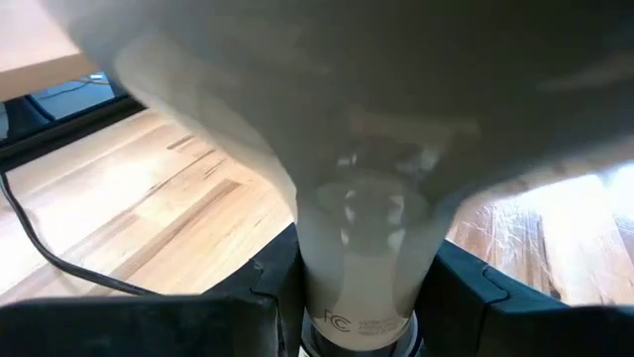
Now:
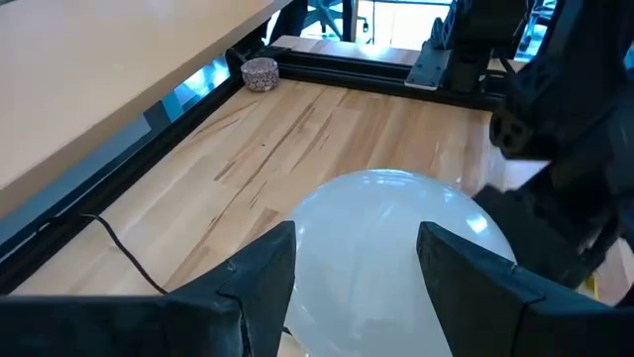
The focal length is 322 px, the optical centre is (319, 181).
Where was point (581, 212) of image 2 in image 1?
moved
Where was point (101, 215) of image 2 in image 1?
[9, 171]
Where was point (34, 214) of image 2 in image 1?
out of view
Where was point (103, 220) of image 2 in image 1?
[8, 175]
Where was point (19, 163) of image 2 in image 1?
out of view
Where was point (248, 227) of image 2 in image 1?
[197, 197]
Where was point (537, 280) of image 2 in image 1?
on the gripper
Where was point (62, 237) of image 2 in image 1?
out of view
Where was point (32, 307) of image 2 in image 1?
on the gripper
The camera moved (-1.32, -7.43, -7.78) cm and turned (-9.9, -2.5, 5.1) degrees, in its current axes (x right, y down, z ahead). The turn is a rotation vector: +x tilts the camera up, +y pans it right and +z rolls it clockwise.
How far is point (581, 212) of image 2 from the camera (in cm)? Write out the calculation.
Match in image 1: it moved, so can't triangulate
Depth ≈ 16.8 cm
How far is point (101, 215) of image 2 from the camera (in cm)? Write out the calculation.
Match in image 1: (9, 171)
Lens distortion: small
Without the rotation = (9, 171) rotated by (9.9, 2.5, -5.1) degrees = (29, 143)
Parallax in x = 29 - 101 = -72 px
Pixels from centre = 29 - 319 = -290 px
Depth = (focal length × move right - pixels from centre × move ahead) / parallax = (322 × (-1.32) - (-290) × (-7.78)) / (-72) = (-425.04 - 2256.2) / (-72) = -2681.24 / (-72) = 37.2 cm
